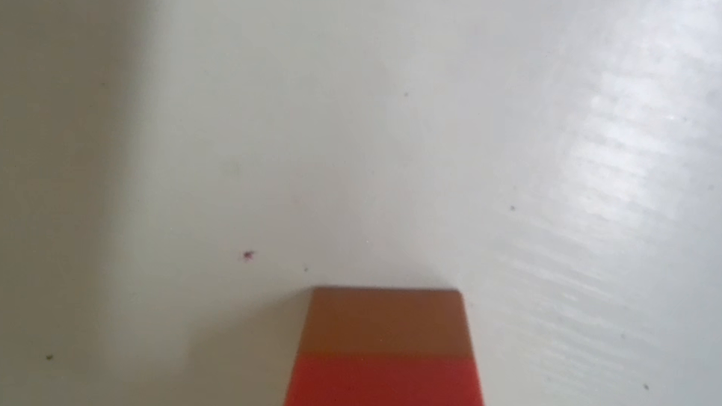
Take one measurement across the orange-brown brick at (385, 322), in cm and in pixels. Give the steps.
Physical size ≈ 3.0 cm
Edge pixels: (305, 322), (467, 324)
Apparent size = √((467 − 305)² + (324 − 322)²) = 162 px
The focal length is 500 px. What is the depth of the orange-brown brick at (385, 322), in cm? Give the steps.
Depth = focal length × physical size ÷ apparent size = 500 × 3.0 ÷ 162 = 9.3 cm
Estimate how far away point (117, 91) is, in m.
0.088
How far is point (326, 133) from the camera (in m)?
0.090
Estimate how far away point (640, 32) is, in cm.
8.3
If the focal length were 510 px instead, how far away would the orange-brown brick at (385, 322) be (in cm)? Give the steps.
Depth = focal length × physical size ÷ apparent size = 510 × 3.0 ÷ 162 = 9.4 cm
